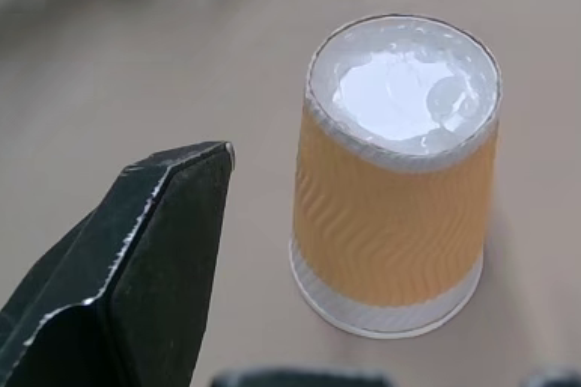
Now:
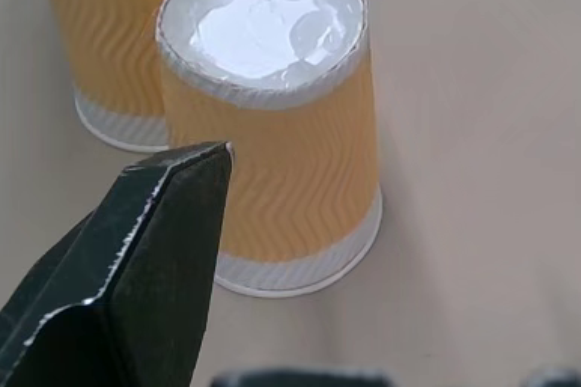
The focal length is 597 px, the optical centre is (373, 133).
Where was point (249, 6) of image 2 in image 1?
[387, 67]
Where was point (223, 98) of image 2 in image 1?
[366, 158]
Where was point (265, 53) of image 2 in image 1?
[404, 116]
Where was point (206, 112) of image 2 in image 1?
[346, 167]
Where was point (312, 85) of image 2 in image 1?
[451, 152]
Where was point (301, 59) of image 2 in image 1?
[441, 125]
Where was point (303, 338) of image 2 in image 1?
[402, 380]
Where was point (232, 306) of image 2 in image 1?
[337, 341]
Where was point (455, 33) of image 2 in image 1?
[556, 86]
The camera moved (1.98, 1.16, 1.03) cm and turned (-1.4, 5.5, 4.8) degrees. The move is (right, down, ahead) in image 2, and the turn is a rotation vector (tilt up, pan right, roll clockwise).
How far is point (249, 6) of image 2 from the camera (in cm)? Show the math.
In image 1: (387, 67)
Lens distortion: small
Corrected for the turn = (387, 67) rotated by (1.4, -5.5, -4.8) degrees = (323, 53)
Parallax in x = 323 - 249 = 74 px
Pixels from centre = 323 - 373 = -50 px
Depth = (focal length * move right - pixels from centre * move ahead) / parallax = (597 * 1.98 - (-50) * 1.03) / 74 = (1182.06 - (-51.5)) / 74 = 1233.56 / 74 = 16.7 cm
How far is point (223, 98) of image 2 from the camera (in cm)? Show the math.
In image 1: (366, 158)
Lens distortion: small
Corrected for the turn = (366, 158) rotated by (1.4, -5.5, -4.8) degrees = (310, 146)
Parallax in x = 310 - 223 = 87 px
Pixels from centre = 310 - 373 = -63 px
Depth = (focal length * move right - pixels from centre * move ahead) / parallax = (597 * 1.98 - (-63) * 1.03) / 87 = (1182.06 - (-64.89)) / 87 = 1246.95 / 87 = 14.3 cm
